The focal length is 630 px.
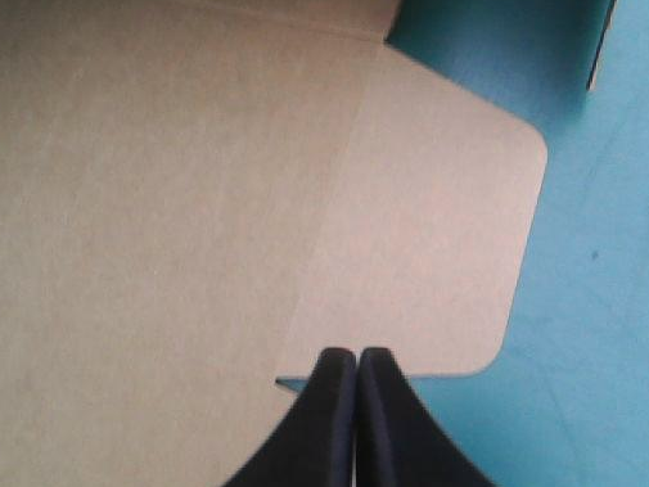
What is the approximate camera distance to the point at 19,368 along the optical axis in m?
0.341

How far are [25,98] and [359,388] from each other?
1.141 feet

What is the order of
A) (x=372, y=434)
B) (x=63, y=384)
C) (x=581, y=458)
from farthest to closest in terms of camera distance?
1. (x=63, y=384)
2. (x=581, y=458)
3. (x=372, y=434)

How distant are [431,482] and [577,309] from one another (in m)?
0.240

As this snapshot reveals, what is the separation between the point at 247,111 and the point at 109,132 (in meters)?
0.080

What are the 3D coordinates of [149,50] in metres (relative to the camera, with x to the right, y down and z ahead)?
(-0.101, -0.111, 0.369)

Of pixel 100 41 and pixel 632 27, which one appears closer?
pixel 632 27

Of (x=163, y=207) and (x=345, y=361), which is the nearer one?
(x=345, y=361)

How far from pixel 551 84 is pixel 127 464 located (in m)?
0.281

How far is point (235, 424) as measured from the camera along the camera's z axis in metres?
0.310

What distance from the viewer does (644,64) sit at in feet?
1.014

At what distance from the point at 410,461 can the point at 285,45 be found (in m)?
0.306

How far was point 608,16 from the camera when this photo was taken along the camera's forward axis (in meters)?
0.315

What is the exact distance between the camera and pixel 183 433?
0.314 metres

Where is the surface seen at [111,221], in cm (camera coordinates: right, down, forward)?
(-11.5, -1.2, 34.9)

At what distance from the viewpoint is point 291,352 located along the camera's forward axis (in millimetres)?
313

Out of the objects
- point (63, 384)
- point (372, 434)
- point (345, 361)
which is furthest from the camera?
point (63, 384)

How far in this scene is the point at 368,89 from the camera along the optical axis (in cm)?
33.7

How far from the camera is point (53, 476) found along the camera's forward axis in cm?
32.3

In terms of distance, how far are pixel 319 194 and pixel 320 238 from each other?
0.077 feet

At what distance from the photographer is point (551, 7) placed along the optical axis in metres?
0.327

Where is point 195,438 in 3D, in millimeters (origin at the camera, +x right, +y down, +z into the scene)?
(-61, 94, 312)
